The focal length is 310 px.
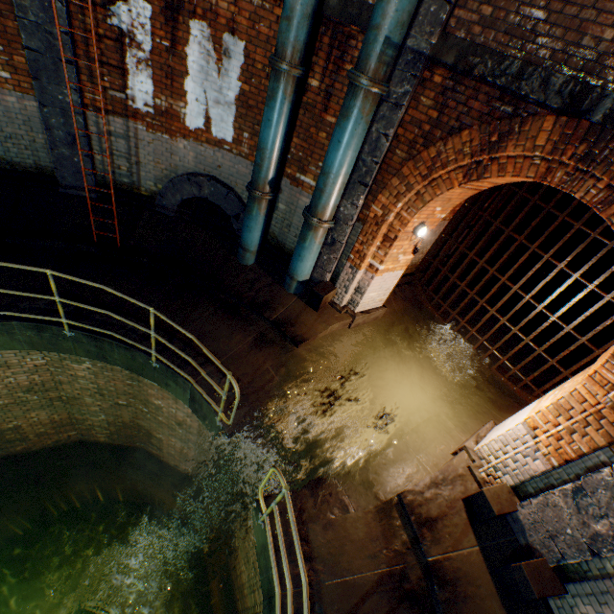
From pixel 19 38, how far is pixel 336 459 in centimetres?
843

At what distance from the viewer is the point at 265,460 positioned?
4.78 metres

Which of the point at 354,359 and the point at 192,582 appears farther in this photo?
the point at 192,582

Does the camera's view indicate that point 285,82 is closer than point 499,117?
No

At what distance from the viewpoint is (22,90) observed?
538 centimetres

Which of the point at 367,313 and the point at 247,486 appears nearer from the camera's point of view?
the point at 247,486

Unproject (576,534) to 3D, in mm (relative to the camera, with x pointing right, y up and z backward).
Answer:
(3112, -2635, -3551)

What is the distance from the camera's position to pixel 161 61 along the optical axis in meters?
5.30

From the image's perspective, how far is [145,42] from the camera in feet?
16.9

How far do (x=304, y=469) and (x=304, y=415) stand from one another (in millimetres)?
830

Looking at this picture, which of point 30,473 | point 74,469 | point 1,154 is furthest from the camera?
point 74,469

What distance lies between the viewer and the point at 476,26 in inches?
149

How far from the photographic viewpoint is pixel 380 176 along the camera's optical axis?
5188 millimetres

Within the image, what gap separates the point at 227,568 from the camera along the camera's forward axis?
297 inches

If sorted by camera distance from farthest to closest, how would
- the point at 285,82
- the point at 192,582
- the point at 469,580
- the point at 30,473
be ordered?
the point at 192,582 → the point at 30,473 → the point at 285,82 → the point at 469,580

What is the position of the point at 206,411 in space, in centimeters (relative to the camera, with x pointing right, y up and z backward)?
(-157, -163, -480)

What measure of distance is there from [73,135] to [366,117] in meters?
5.49

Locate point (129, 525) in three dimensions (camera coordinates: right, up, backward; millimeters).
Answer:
(-6685, -8242, -11594)

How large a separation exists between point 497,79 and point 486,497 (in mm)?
5385

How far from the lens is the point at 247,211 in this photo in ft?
20.2

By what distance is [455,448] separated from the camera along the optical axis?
5457 millimetres

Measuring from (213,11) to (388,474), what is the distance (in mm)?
7747

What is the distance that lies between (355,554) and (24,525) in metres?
12.4
